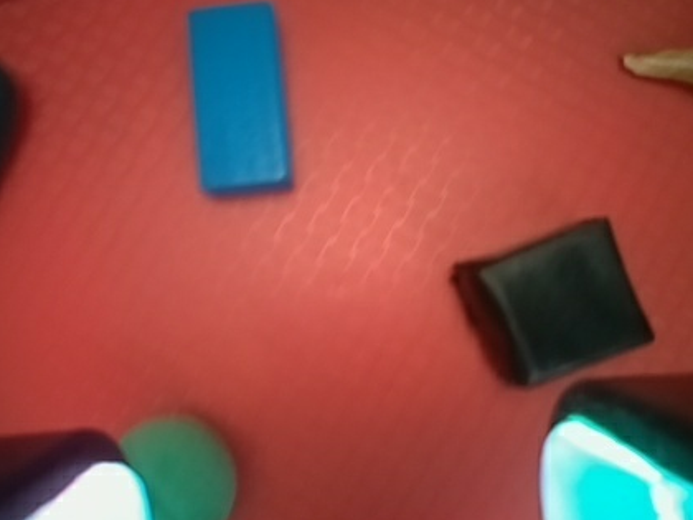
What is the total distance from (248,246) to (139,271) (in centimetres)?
3.8

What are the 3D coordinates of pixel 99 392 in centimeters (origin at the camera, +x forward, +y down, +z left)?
(18.4, 4.5, 8.4)

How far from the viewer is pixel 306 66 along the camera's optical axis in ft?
0.615

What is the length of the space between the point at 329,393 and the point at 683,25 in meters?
0.182

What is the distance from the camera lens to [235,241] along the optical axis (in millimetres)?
185

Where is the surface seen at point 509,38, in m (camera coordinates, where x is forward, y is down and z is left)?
(0.187, -0.077, -0.056)

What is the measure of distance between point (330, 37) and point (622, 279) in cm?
12.4

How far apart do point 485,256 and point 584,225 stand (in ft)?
0.111

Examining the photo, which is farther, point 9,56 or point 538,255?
point 9,56

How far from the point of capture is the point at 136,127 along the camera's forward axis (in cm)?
18.7

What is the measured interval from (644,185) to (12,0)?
0.234m

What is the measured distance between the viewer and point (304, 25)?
0.617ft

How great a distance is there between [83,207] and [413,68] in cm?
12.3

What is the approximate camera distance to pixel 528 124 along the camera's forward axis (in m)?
0.186

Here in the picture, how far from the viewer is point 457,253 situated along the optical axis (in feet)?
0.605

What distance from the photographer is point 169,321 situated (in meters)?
0.184

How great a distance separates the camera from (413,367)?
0.600 ft

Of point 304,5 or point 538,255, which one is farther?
point 304,5

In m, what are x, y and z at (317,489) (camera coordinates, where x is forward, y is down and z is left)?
(0.182, 0.078, 0.010)

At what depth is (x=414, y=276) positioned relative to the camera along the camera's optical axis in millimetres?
184
